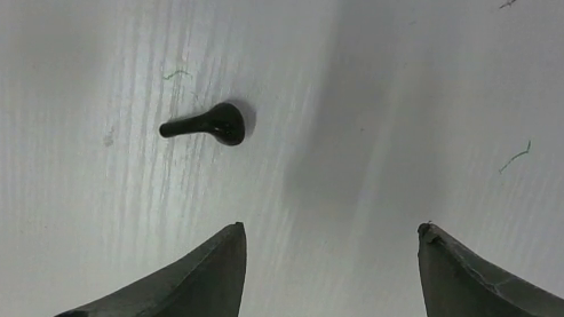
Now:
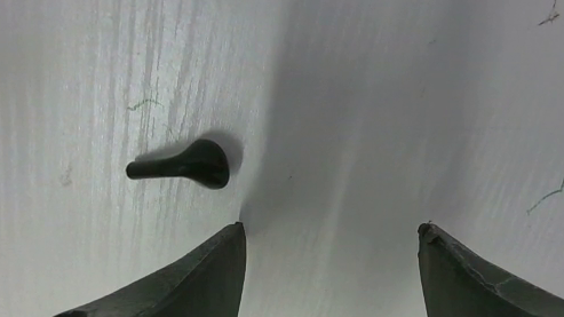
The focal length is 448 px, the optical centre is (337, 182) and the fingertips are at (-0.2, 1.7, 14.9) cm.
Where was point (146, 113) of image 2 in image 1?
[177, 82]
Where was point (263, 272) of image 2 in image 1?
[270, 229]
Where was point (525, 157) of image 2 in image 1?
[494, 122]
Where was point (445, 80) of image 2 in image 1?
[424, 55]
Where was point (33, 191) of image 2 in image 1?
[82, 150]
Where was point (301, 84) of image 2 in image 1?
[304, 58]
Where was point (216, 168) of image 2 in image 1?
[234, 126]
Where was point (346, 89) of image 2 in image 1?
[341, 64]
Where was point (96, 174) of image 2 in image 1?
[134, 134]
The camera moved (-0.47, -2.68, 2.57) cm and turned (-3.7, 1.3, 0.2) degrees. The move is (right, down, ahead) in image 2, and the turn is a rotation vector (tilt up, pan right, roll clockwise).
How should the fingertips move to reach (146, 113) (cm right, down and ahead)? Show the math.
Match in image 1: (177, 82)
Lens distortion: small
Without the rotation = (177, 82) rotated by (3.7, -1.3, -0.2) degrees = (162, 51)
Shift in y = 51 - 113 = -62 px
Pixels from centre = 51 - 182 = -131 px
Depth = (focal length * move down - pixels from centre * move ahead) / shift = (448 * (-2.68) - (-131) * 2.57) / (-62) = (-1200.64 - (-336.67)) / (-62) = -863.97 / (-62) = 13.9 cm
Right of the camera = (x - centre x) * depth / focal length = (146 - 337) * 13.9 / 448 = -5.9 cm
Down from the camera = (y - centre y) * depth / focal length = (113 - 182) * 13.9 / 448 = -2.1 cm
From the fingertips = (right, down, depth) - fingertips = (-5.9, -2.1, 13.9) - (-0.2, 1.7, 14.9) = (-5.7, -3.8, -1.0) cm
Between the fingers? no
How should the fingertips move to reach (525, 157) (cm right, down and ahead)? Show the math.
Match in image 1: (494, 122)
Lens distortion: small
Without the rotation = (494, 122) rotated by (3.7, -1.3, -0.2) degrees = (484, 92)
Shift in y = 92 - 157 = -65 px
Pixels from centre = 92 - 182 = -90 px
Depth = (focal length * move down - pixels from centre * move ahead) / shift = (448 * (-2.68) - (-90) * 2.57) / (-65) = (-1200.64 - (-231.3)) / (-65) = -969.34 / (-65) = 14.9 cm
Right of the camera = (x - centre x) * depth / focal length = (525 - 337) * 14.9 / 448 = 6.3 cm
Down from the camera = (y - centre y) * depth / focal length = (157 - 182) * 14.9 / 448 = -0.8 cm
From the fingertips = (right, down, depth) - fingertips = (6.3, -0.8, 14.9) - (-0.2, 1.7, 14.9) = (6.5, -2.5, 0.0) cm
Between the fingers? no
